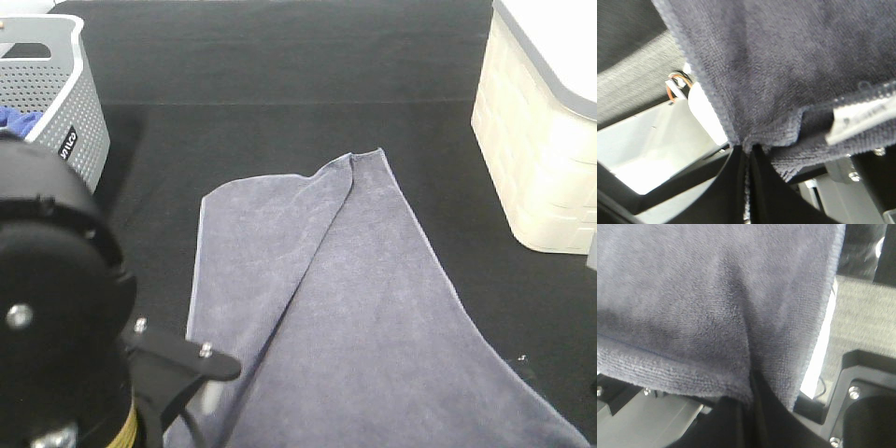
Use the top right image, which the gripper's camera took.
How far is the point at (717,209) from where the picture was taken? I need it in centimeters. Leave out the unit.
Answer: 7
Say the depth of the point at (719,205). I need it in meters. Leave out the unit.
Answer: 0.07
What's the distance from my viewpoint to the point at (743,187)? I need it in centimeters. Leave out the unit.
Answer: 8
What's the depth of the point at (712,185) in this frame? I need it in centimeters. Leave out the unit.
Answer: 8
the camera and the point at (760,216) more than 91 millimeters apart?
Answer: No.
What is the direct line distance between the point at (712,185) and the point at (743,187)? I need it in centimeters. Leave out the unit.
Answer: 1
